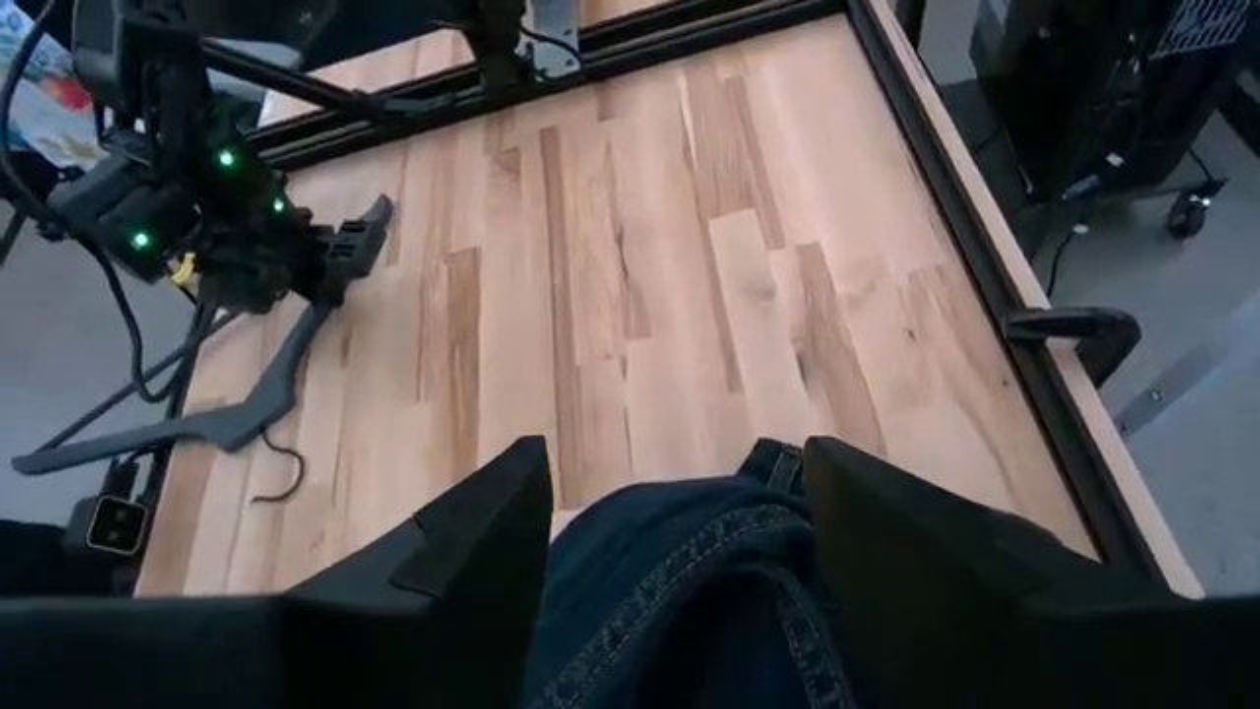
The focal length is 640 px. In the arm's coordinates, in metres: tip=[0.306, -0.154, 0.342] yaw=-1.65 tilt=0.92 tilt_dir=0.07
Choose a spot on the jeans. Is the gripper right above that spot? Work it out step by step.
Jeans: at (680, 574)
Going straight down, the gripper lands at: (723, 588)
Error right in the image ≈ -0.012 m
Error up in the image ≈ 0.004 m
Image right, in the arm's axes = (cos(yaw), sin(yaw)) = (cos(-1.65), sin(-1.65)) = (-0.079, -0.997)
Image up, in the arm's axes = (-sin(yaw), cos(yaw)) = (0.997, -0.079)
Move = error right × image right + error up × image up = -0.012 × (-0.079, -0.997) + 0.004 × (0.997, -0.079) = (0.005, 0.012) m
Goal = tip + move = (0.306, -0.154) + (0.005, 0.012) = (0.311, -0.142) m
Distance to move = √(0.005² + 0.012²) = 0.013 m
Lined up (within 0.02 m)? 0.013 < 0.02, so yes
